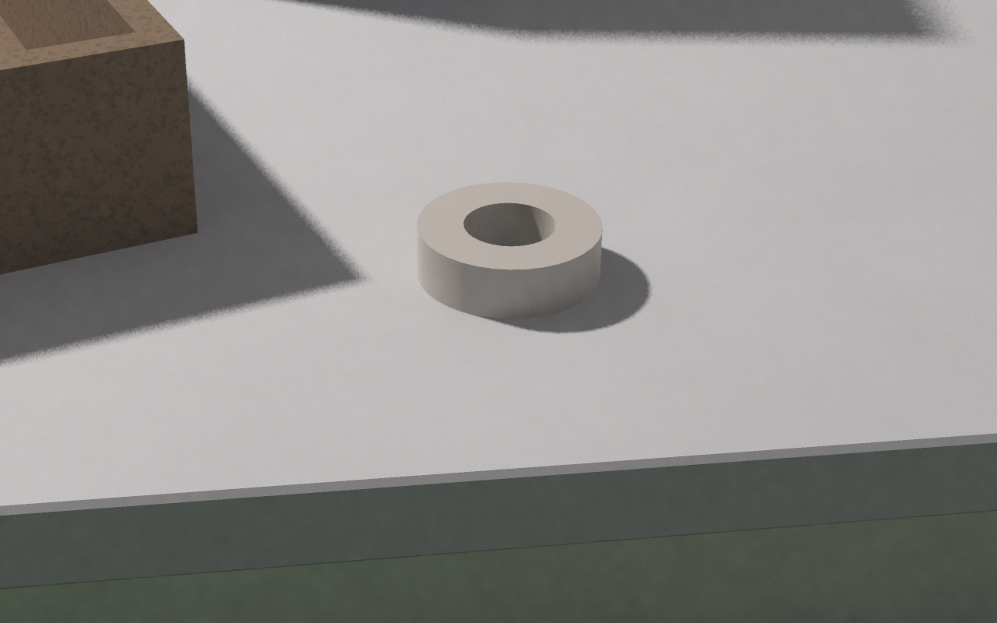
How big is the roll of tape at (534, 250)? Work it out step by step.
Real size ≈ 6.3 cm
Edge pixels: (417, 250), (600, 250)
Size in pixels = 600 − 417 = 183 px
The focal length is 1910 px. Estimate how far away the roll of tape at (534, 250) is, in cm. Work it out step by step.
Depth = focal length × real size / size in pixels = 1910 × 6.3 / 183 = 65.8 cm
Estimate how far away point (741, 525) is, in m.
0.589
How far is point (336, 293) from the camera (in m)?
0.655
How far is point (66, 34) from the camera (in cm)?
75.0
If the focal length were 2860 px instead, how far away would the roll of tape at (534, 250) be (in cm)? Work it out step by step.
Depth = focal length × real size / size in pixels = 2860 × 6.3 / 183 = 98.5 cm
